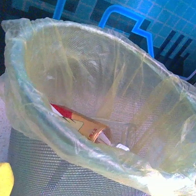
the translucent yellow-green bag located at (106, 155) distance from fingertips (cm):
4.2
